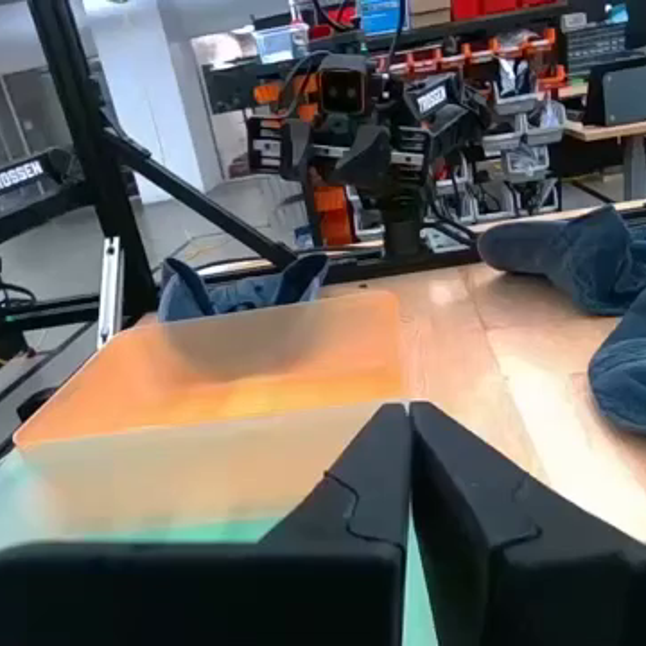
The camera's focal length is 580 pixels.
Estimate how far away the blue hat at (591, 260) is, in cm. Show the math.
Real size ≈ 9.2 cm
Opposite edges: (584, 215), (601, 313)
Size in the image = √((601 - 584)² + (313 - 215)²) = 99 px
Distance = focal length · real size / size in the image = 580 · 9.2 / 99 = 53.9 cm
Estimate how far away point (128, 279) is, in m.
0.772
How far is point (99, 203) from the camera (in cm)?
73.8
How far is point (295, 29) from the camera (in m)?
2.850
